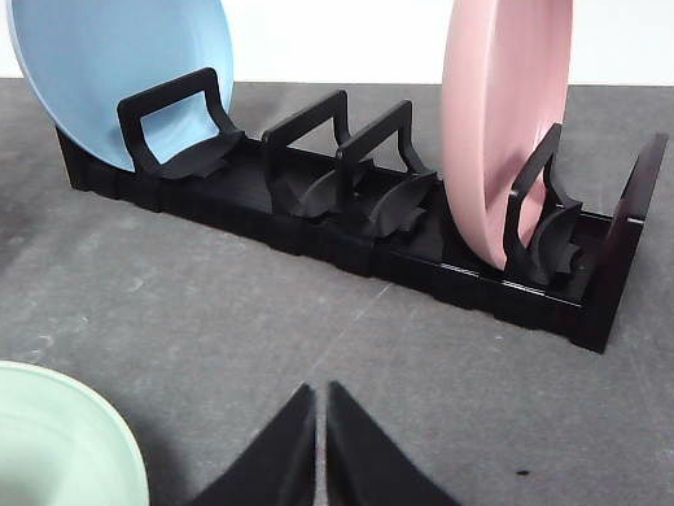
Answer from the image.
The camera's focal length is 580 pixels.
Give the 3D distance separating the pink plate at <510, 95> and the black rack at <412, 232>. 107 mm
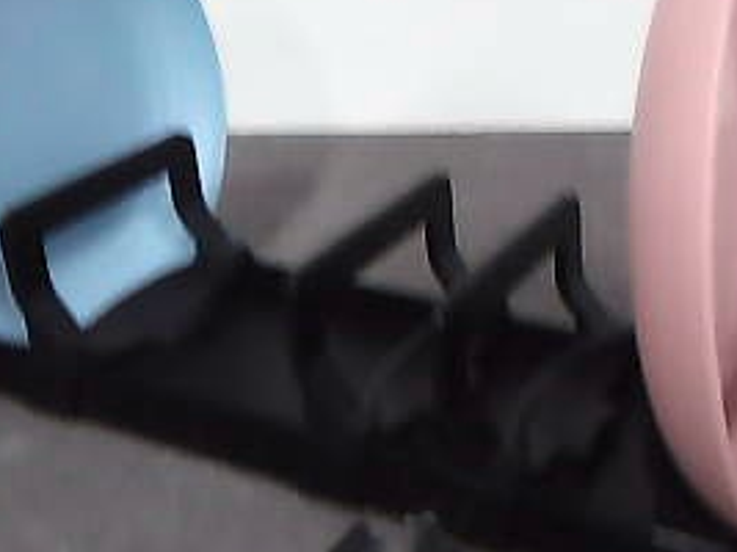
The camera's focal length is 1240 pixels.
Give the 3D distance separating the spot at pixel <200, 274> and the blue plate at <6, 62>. 114 mm
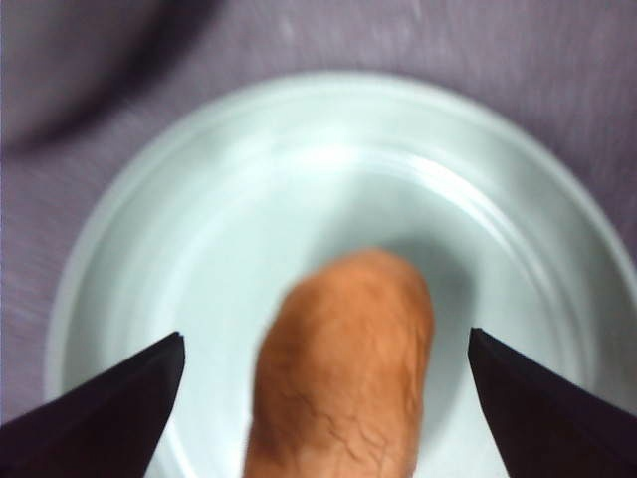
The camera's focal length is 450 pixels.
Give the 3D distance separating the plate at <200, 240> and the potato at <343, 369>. 92 mm
